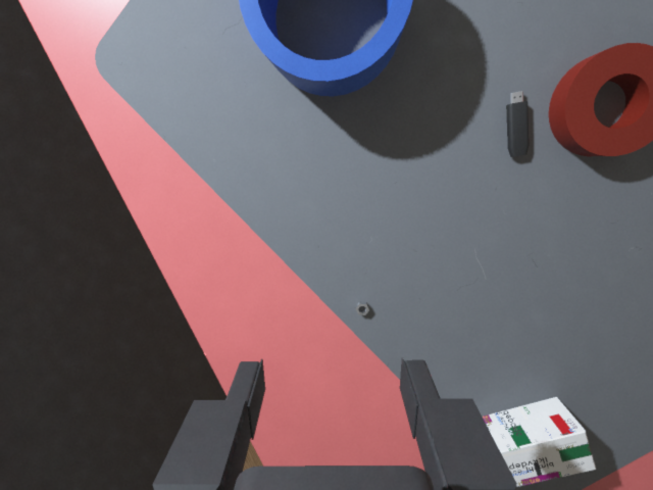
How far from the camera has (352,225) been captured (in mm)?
263

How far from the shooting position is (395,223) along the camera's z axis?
26.0cm

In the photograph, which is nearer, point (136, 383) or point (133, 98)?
point (133, 98)

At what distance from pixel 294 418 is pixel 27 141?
49.8 cm

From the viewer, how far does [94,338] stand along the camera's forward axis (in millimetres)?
445

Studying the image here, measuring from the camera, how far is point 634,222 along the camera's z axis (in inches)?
9.65

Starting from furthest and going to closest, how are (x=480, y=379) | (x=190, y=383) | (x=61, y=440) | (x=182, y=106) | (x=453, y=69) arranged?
(x=190, y=383) → (x=61, y=440) → (x=480, y=379) → (x=182, y=106) → (x=453, y=69)

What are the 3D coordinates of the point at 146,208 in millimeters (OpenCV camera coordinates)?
(-146, -29, 274)

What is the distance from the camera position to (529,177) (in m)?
0.244

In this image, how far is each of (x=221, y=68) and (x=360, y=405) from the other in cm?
29.6

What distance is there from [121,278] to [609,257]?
0.597 metres

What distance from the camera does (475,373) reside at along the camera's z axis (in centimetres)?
28.4

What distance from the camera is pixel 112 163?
0.268 meters

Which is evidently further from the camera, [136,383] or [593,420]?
[136,383]

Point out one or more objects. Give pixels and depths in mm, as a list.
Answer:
- nut (362,311): 277 mm
- box (541,441): 252 mm
- plug (517,125): 230 mm

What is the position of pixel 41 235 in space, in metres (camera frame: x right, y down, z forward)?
(-0.360, -0.012, 0.427)

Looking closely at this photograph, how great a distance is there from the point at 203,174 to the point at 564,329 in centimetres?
31.0

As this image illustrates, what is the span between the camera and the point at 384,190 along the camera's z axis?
0.254 meters
